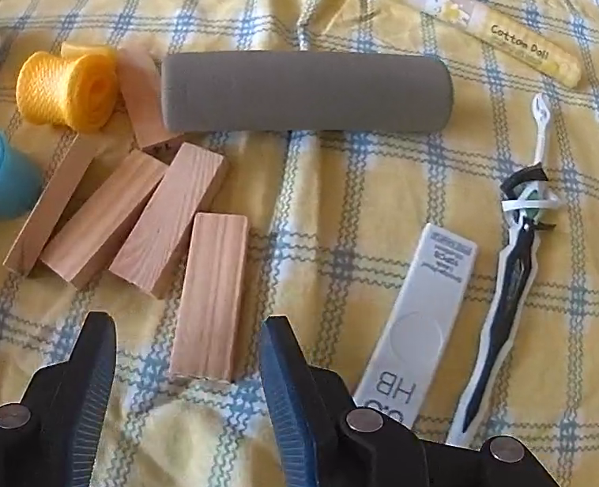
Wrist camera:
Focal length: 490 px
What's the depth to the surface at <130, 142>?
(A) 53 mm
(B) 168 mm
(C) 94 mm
(B)
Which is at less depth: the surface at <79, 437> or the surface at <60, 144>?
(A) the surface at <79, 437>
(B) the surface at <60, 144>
(A)
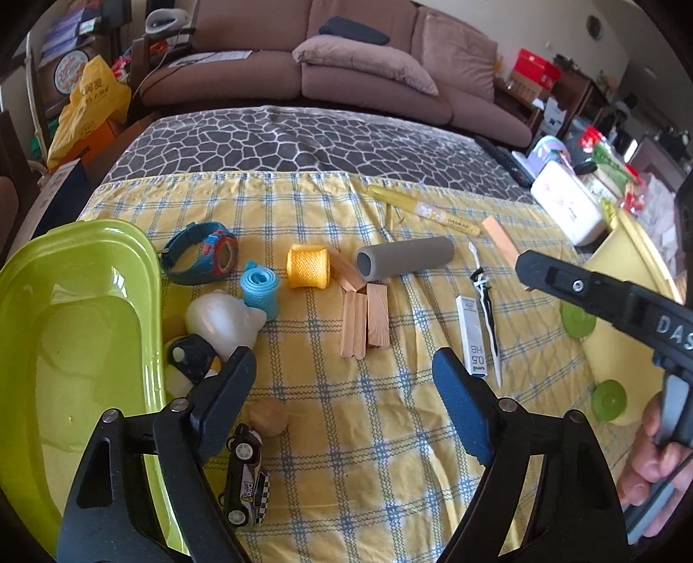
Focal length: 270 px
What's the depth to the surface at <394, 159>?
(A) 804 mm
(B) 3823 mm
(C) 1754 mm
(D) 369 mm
(D)
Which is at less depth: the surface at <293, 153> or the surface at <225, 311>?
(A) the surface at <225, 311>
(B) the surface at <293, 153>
(A)
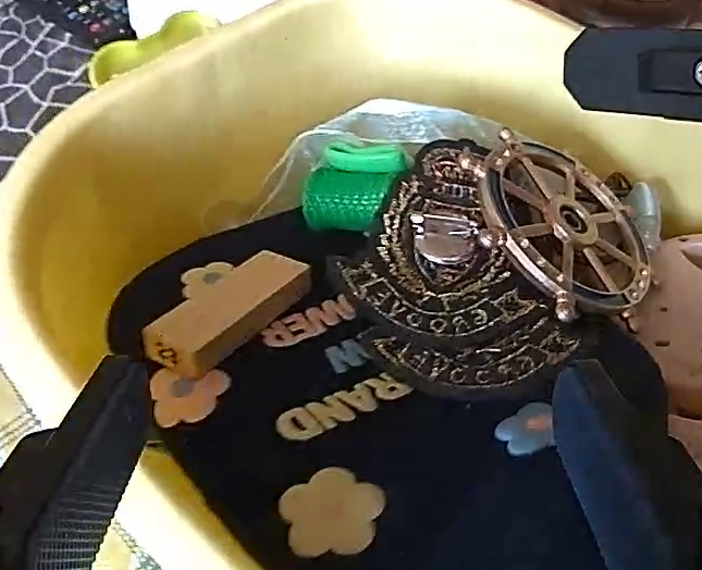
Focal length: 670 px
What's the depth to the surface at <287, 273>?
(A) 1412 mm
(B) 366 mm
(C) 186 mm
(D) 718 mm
(C)
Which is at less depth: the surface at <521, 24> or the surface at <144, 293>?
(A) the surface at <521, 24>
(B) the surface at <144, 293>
(B)
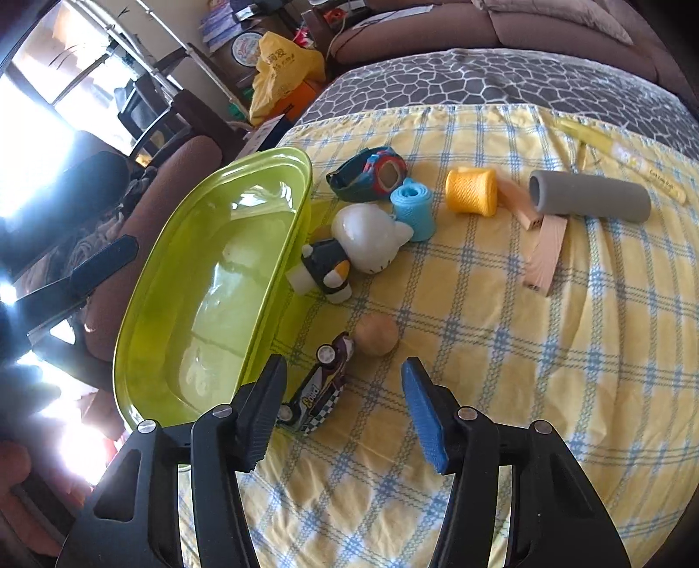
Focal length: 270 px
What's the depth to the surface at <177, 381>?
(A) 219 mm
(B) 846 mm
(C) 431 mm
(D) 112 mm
(A)
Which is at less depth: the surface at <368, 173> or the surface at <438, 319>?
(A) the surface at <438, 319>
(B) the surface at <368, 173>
(A)
